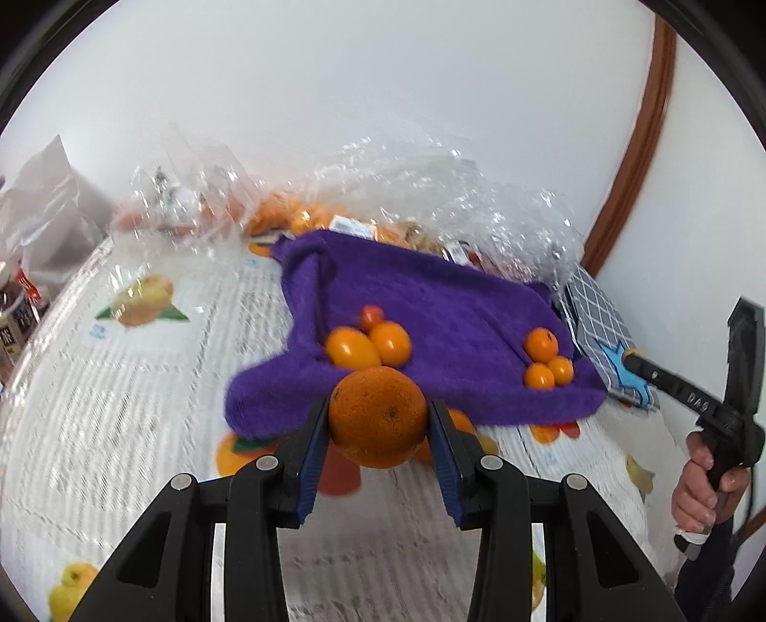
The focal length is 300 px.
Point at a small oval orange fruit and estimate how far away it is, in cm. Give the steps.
Pixel: (392, 342)
Opposite edges: (381, 322), (403, 364)
Apparent size = sqrt((403 - 381)**2 + (364 - 322)**2) = 47 px
Real size ~ 3.6 cm
Distance = focal length * real size / apparent size = 300 * 3.6 / 47 = 23.0 cm
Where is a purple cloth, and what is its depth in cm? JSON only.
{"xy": [467, 320], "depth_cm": 32.8}
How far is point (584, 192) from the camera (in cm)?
53.0
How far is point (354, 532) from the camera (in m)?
0.130
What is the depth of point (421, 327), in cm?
28.8
